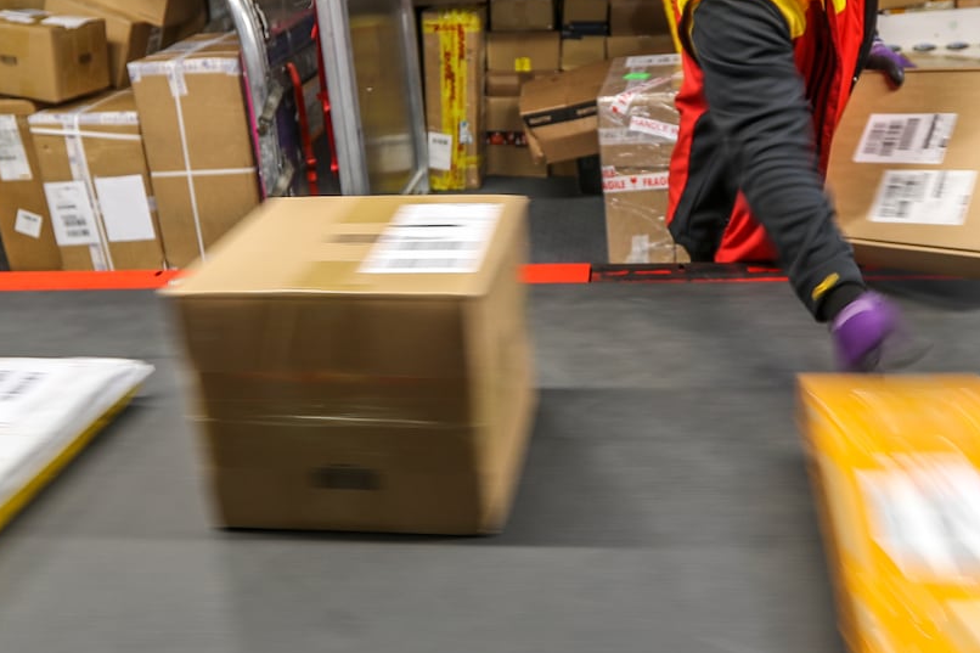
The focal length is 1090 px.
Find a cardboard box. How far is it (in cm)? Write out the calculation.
Location: (361, 364)
Opposite edges: (193, 410), (524, 322)
Apparent size = √((524 - 193)² + (410 - 322)²) = 342 px
Real size ≈ 31.5 cm
Depth = focal length · real size / apparent size = 1090 · 31.5 / 342 = 100.4 cm
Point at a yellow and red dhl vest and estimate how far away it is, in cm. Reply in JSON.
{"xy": [807, 27], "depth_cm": 162.0}
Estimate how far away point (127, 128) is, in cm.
320.5
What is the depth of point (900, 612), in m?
0.86
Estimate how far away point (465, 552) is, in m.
1.04
